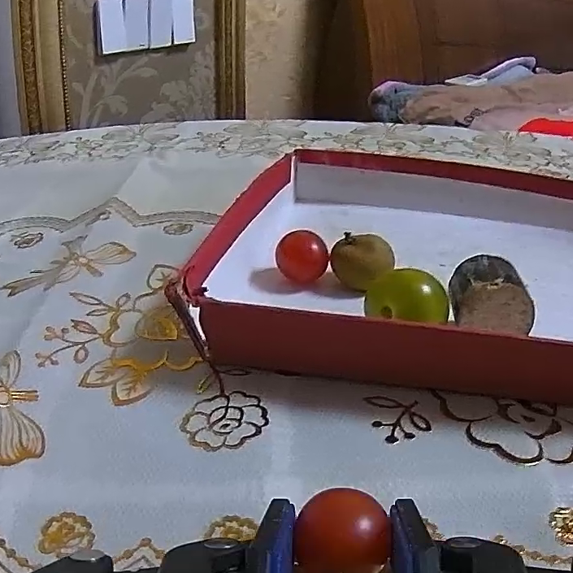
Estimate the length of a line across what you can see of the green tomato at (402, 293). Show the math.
Physical size ≈ 3.3 cm
Edge pixels: (366, 291), (447, 297)
Apparent size = √((447 − 366)² + (297 − 291)²) = 81 px
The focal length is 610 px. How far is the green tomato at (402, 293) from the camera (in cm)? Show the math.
Depth = focal length × physical size / apparent size = 610 × 3.3 / 81 = 24.9 cm
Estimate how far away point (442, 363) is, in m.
0.22
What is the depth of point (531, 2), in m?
1.55
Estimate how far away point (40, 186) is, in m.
0.42
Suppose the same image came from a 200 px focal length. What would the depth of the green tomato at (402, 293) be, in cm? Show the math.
Depth = focal length × physical size / apparent size = 200 × 3.3 / 81 = 8.1 cm
